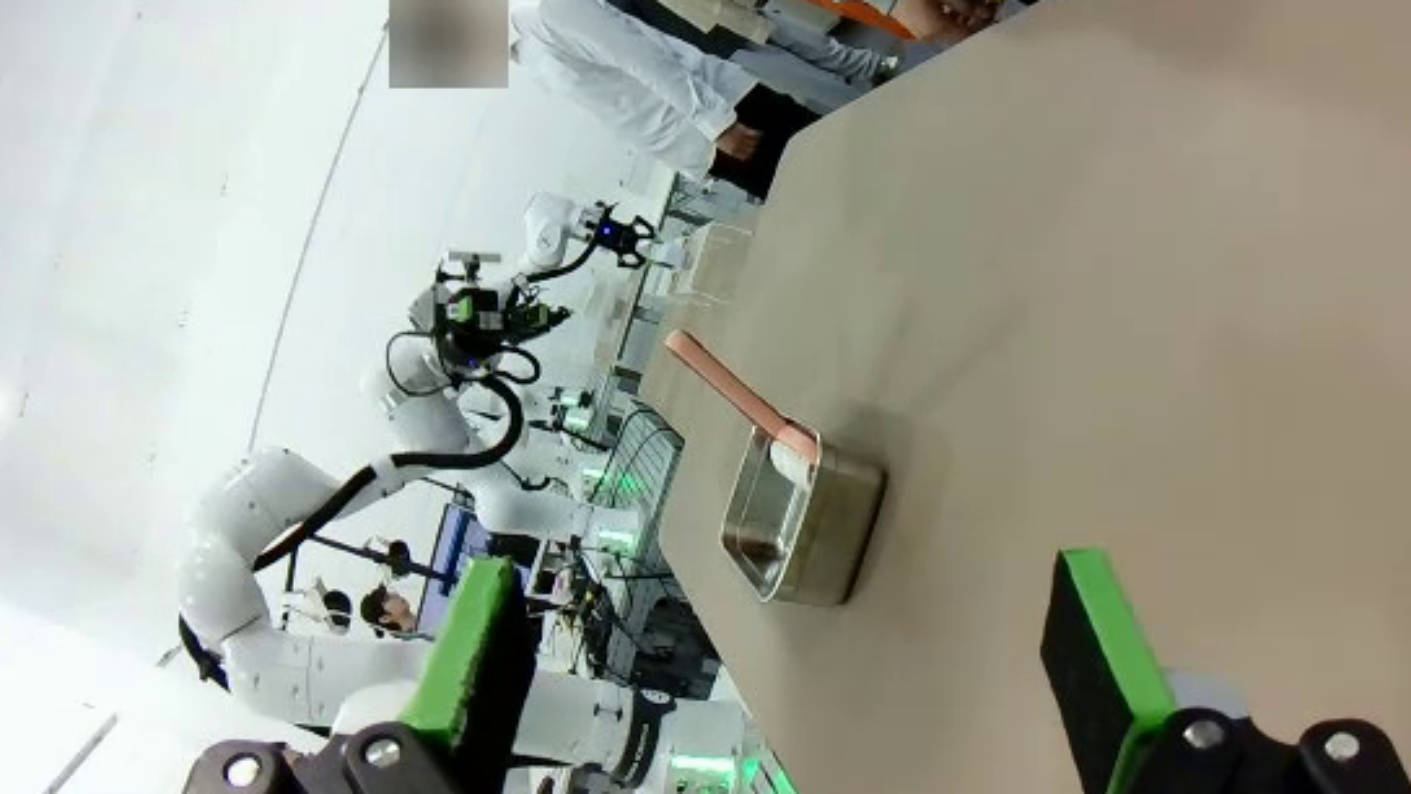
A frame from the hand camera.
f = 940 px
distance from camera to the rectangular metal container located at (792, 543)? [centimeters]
60.5 cm.
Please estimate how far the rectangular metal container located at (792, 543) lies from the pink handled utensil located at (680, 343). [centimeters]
17.1 cm.
